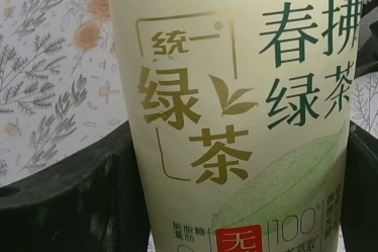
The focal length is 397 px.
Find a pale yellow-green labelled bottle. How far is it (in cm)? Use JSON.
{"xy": [239, 119], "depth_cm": 8.9}
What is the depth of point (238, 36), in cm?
8.2
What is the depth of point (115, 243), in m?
0.098
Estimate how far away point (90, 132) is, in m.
0.393
